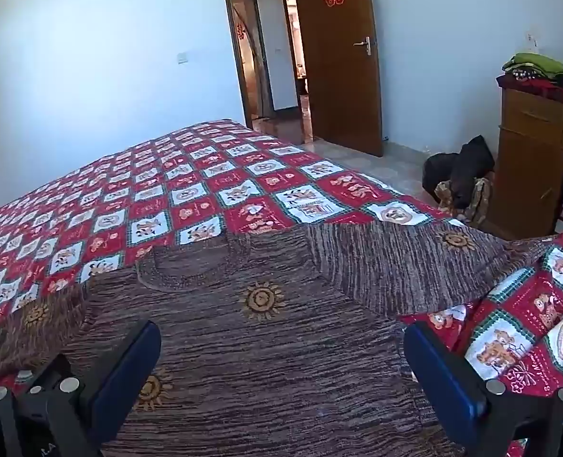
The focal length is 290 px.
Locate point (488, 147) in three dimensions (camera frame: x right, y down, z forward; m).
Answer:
(1.289, -0.516, 1.453)

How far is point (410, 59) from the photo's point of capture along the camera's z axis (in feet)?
5.550

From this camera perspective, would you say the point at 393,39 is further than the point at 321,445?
Yes

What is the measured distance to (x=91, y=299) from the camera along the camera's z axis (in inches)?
13.45

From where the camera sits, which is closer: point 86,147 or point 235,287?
point 235,287

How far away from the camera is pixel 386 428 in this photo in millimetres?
177

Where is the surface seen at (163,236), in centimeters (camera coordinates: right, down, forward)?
(-20.8, 1.4, 49.1)

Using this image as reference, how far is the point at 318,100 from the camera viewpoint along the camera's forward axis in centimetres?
272.1

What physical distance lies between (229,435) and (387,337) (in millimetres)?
169

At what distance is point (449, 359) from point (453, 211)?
143.5 cm

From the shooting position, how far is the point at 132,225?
534mm

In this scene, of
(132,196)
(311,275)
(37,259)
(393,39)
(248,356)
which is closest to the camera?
(248,356)

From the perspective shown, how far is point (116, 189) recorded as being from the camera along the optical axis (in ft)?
2.492

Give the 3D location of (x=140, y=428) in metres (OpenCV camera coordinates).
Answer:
(-0.128, 0.179, 0.197)

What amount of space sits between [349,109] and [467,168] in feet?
4.500

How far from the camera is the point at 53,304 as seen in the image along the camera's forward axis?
1.139 ft

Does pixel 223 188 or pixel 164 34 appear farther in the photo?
pixel 164 34

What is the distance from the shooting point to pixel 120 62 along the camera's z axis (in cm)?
173.1

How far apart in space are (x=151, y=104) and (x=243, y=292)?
2.186 m

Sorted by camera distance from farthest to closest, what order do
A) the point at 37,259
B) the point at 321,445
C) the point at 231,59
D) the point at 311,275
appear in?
the point at 231,59, the point at 37,259, the point at 311,275, the point at 321,445

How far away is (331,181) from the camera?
0.573 m

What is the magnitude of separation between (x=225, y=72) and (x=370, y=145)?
136.0cm

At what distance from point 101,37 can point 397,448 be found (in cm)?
258.1
